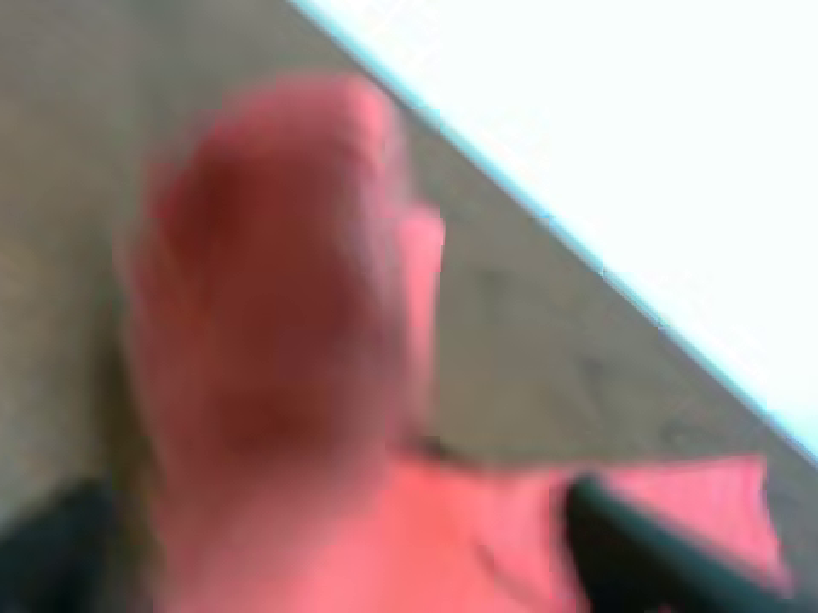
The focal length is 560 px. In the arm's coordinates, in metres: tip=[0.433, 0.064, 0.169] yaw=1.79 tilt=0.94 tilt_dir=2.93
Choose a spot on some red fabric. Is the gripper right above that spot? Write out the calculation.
Red fabric: pixel (259, 487)
Going straight down, the gripper lands at: (123, 512)
Offset right in the picture ~ 0.029 m
Offset up in the picture ~ 0.008 m
Picture right, in the arm's axes = (cos(yaw), sin(yaw)) = (cos(1.79), sin(1.79)) = (-0.217, 0.976)
Picture up, in the arm's axes = (-sin(yaw), cos(yaw)) = (-0.976, -0.217)
Move = offset right * picture right + offset up * picture up = 0.029 * (-0.217, 0.976) + 0.008 * (-0.976, -0.217) = (-0.014, 0.027) m
Goal = tip + move = (0.433, 0.064) + (-0.014, 0.027) = (0.419, 0.091) m
Distance to move = sqrt((-0.014)**2 + 0.027**2) = 0.030 m
Lined up (within 0.02 m)? 0.030 >= 0.02, so no
